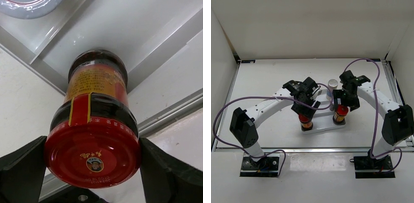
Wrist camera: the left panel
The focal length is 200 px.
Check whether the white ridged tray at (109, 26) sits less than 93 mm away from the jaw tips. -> Nope.
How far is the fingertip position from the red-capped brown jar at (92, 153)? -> 3.0 cm.
